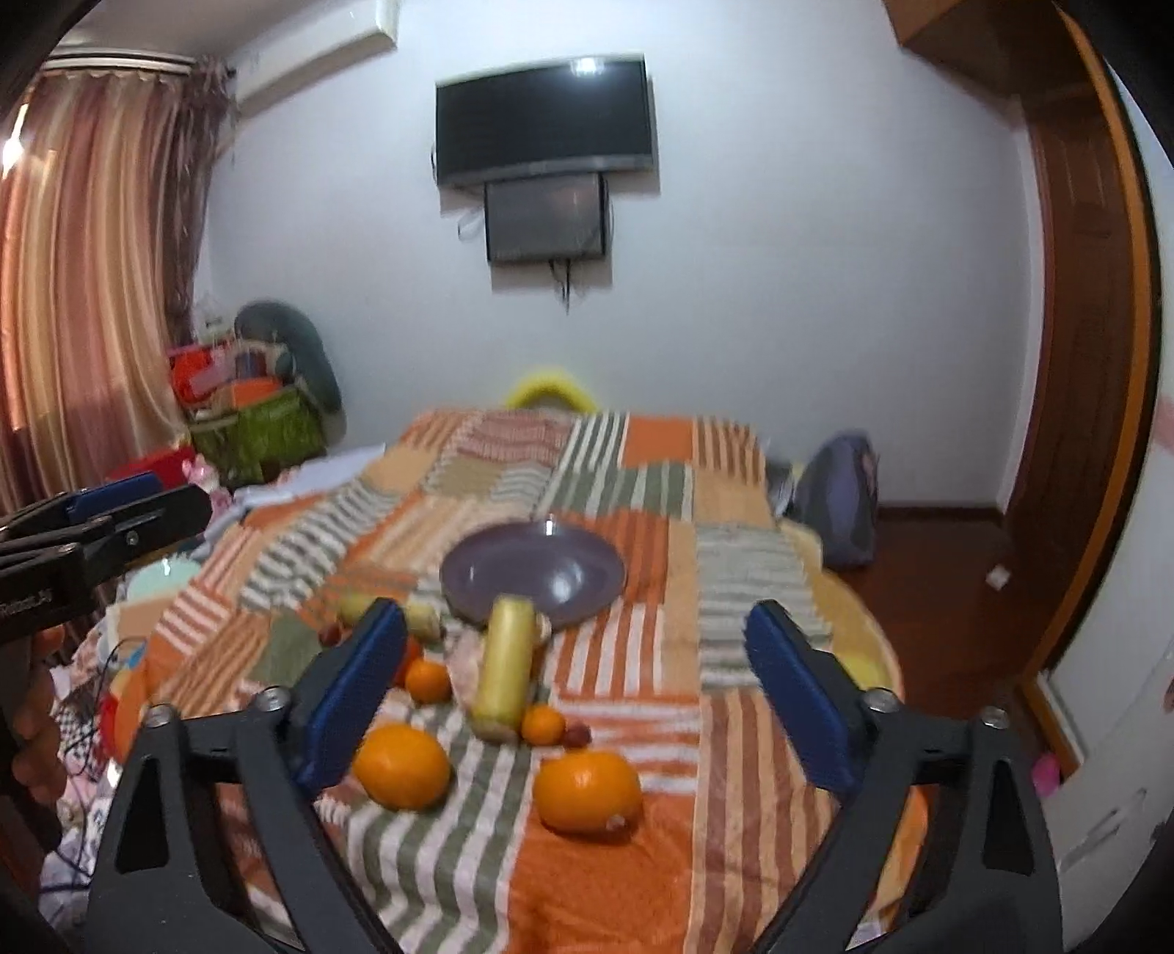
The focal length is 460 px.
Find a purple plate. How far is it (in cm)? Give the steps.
Position in the image: (534, 578)
Endpoints: (439, 568), (624, 578)
Span in the image = √((624 − 439)² + (578 − 568)²) = 185 px
Real span ≈ 19.4 cm
Depth = focal length × real span / span in the image = 460 × 19.4 / 185 = 48.2 cm
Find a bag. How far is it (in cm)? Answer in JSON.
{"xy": [844, 507], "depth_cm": 129.3}
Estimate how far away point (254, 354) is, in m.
1.381
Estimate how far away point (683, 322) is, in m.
1.415
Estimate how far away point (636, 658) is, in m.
0.372
